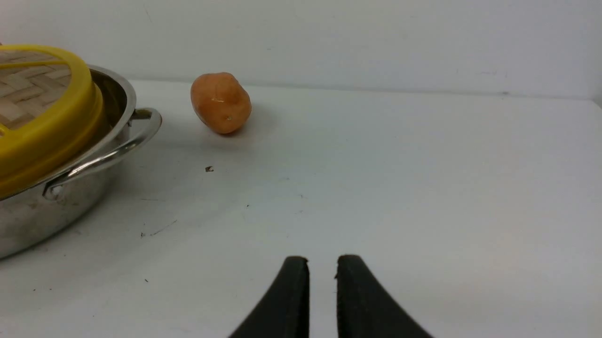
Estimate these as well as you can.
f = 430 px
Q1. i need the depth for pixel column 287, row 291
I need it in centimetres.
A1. Its depth is about 9 centimetres.

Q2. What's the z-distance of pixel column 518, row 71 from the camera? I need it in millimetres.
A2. It's roughly 488 millimetres from the lens.

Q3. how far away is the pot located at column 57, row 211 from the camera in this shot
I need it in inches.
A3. About 12 inches.

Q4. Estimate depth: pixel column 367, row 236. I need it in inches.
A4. Around 13 inches.

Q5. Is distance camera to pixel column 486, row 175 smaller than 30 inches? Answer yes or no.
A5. yes

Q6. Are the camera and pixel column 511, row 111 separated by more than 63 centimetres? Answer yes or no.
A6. no

